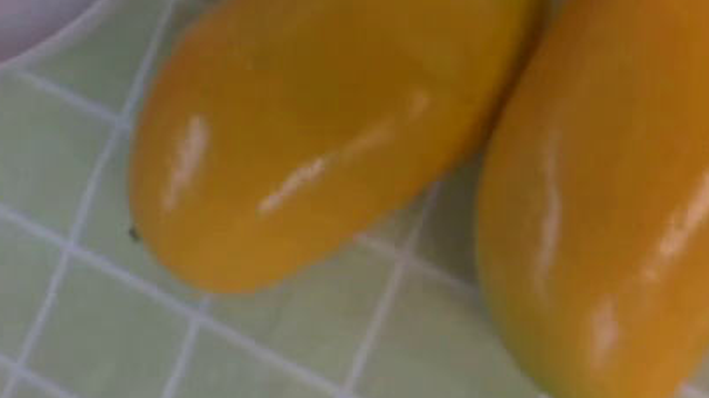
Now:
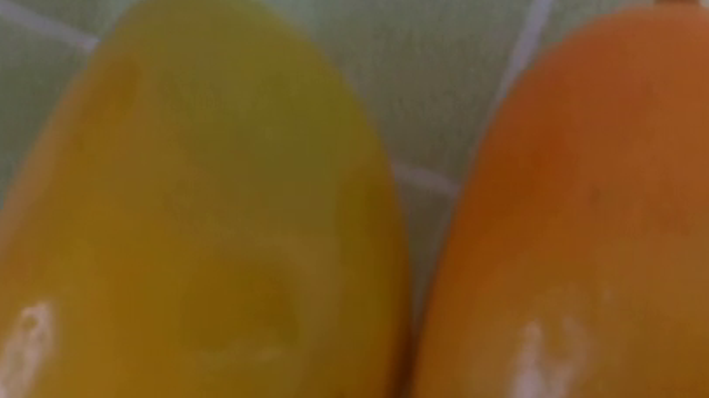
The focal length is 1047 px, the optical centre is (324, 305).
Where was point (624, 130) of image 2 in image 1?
out of view
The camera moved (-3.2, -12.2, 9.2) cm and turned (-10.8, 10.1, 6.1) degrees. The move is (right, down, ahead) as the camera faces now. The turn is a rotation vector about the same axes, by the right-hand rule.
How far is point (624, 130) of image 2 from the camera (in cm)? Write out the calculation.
Same point in image 1: out of view, so can't triangulate
Depth by eye ~ 11.5 cm
